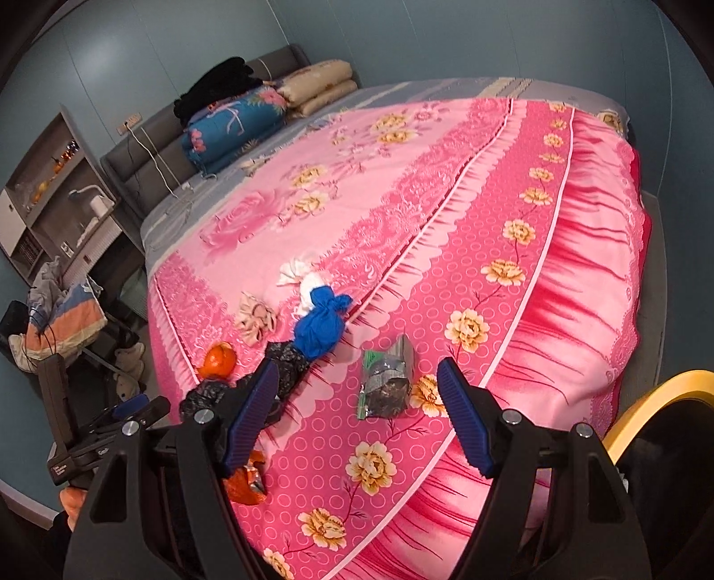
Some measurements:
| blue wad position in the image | (321, 328) |
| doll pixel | Not in view. |
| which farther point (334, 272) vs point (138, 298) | point (138, 298) |
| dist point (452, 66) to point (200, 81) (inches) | 59.4 |
